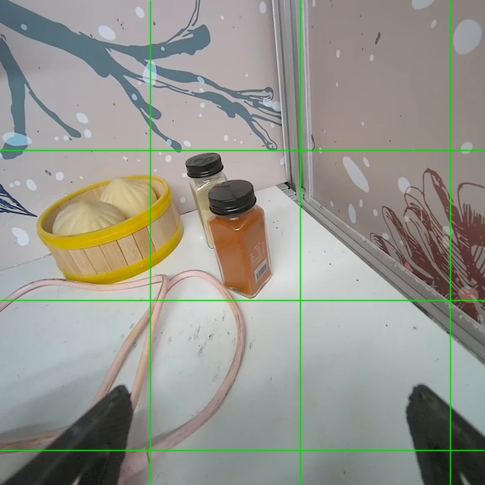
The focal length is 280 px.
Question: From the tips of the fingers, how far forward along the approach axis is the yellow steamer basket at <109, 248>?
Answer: 21.2 centimeters

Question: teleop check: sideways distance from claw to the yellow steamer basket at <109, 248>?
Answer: left by 18.1 centimeters

